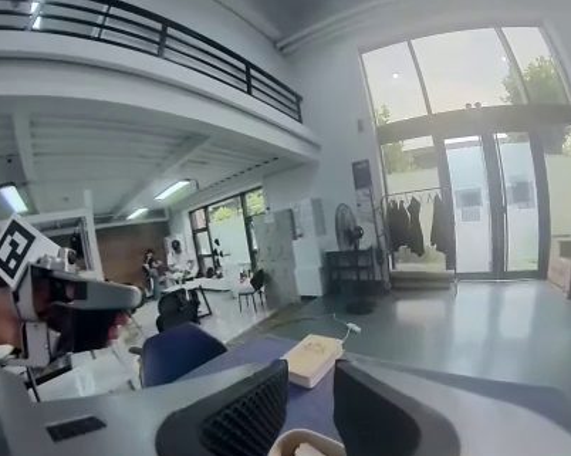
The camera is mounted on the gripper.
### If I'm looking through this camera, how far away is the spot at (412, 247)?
About 285.4 cm.

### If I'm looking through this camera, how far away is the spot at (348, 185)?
About 351.8 cm.

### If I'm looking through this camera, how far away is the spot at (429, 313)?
About 214.0 cm.

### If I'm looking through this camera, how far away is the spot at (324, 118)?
About 369.3 cm.

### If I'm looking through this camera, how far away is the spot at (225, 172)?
About 455.3 cm.

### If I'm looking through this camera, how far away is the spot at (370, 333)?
About 203.3 cm.

